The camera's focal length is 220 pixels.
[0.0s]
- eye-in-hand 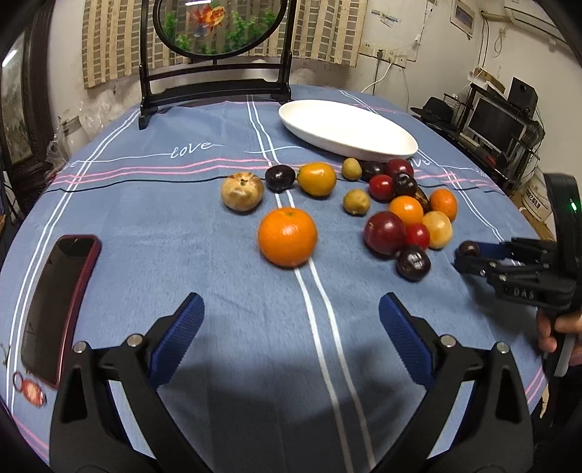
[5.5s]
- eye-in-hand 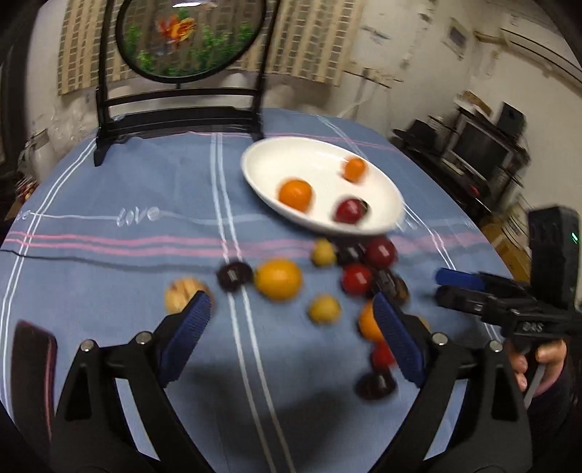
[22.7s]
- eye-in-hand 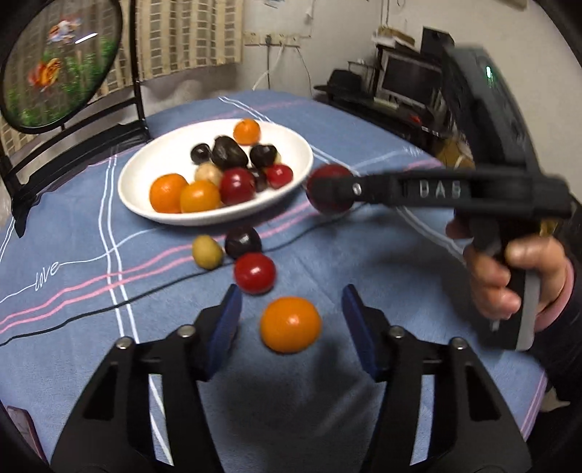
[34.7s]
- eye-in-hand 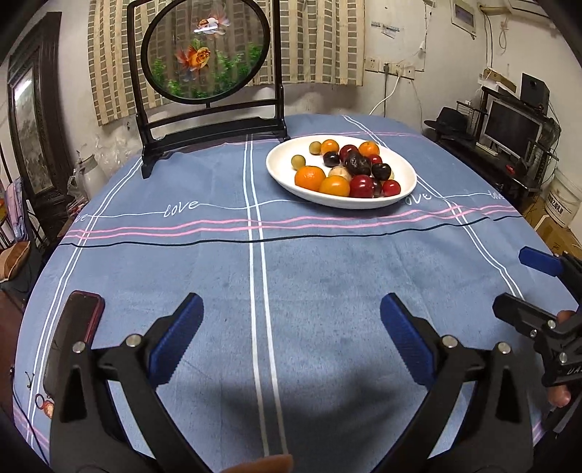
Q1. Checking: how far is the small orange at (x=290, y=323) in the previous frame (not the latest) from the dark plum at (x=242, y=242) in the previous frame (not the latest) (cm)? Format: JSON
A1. {"value_cm": 8.1}

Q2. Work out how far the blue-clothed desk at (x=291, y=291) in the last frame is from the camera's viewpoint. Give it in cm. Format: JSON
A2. {"value_cm": 21.1}

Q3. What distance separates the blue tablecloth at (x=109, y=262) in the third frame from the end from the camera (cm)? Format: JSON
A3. {"value_cm": 17.4}

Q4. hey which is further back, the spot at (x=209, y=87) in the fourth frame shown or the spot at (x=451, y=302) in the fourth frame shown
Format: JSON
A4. {"value": "spot at (x=209, y=87) in the fourth frame shown"}

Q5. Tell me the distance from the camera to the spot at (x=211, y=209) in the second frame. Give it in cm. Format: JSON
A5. {"value_cm": 26.1}

